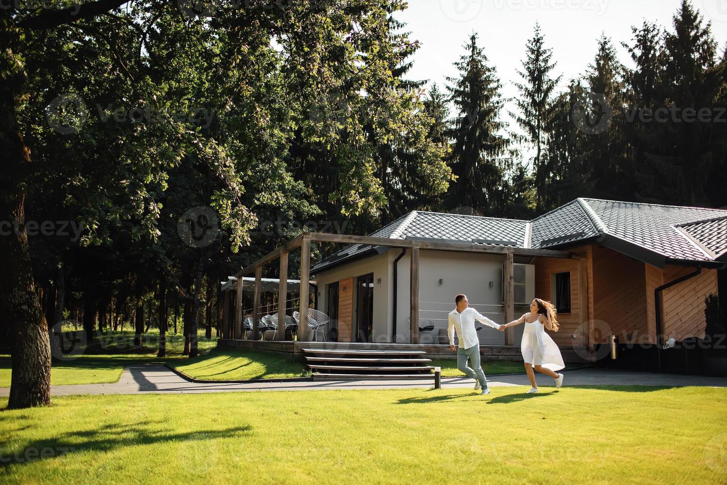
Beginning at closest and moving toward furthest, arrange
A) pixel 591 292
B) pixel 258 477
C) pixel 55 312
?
pixel 258 477, pixel 591 292, pixel 55 312

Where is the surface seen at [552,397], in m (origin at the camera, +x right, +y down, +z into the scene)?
(2.79, 2.29, 8.67)

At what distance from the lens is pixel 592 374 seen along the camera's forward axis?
1357 cm

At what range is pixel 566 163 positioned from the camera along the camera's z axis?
36.1 metres

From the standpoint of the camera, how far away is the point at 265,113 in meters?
9.84

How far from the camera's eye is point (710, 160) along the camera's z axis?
2984 cm

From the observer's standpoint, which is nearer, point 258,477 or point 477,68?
point 258,477

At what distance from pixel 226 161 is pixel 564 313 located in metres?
11.3

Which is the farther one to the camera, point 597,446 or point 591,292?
point 591,292

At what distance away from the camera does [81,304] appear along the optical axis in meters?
35.2

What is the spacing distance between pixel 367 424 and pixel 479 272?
1274 cm

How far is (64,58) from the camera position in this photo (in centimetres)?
1035

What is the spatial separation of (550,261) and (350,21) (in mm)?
11658

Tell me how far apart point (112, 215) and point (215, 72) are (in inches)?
124

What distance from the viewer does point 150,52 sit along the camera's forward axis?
10.6 meters

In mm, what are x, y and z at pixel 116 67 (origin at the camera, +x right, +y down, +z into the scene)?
(-4548, -3219, 10797)

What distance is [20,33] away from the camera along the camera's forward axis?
797 centimetres

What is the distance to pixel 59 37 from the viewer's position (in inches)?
414

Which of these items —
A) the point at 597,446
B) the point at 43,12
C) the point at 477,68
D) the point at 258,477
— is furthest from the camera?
the point at 477,68

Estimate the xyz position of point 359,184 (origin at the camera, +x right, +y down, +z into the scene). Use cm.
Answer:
(-6, -95, 955)

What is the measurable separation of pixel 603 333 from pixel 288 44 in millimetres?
11958

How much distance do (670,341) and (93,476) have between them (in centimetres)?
1284

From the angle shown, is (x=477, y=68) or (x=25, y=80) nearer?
(x=25, y=80)
